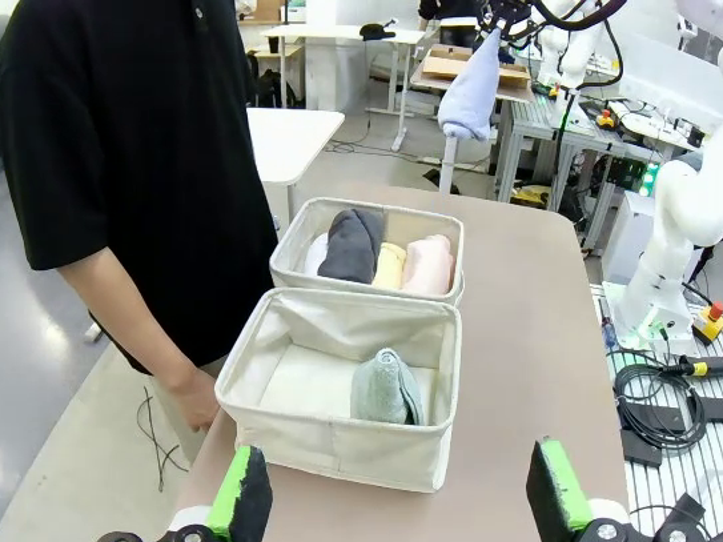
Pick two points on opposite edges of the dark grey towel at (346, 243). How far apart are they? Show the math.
Actual span ~ 8.2 cm
Edge pixels: (329, 240), (378, 251)
Apparent span = sqrt((378 - 329)**2 + (251 - 240)**2) = 50 px
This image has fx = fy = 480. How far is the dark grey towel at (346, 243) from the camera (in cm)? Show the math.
Depth = focal length * actual span / apparent span = 480 * 8.2 / 50 = 78.7 cm
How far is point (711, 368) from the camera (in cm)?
93.7
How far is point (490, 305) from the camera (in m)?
0.87
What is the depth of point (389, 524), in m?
0.56
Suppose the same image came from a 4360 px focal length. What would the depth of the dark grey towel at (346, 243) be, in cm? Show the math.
Depth = focal length * actual span / apparent span = 4360 * 8.2 / 50 = 715.0 cm
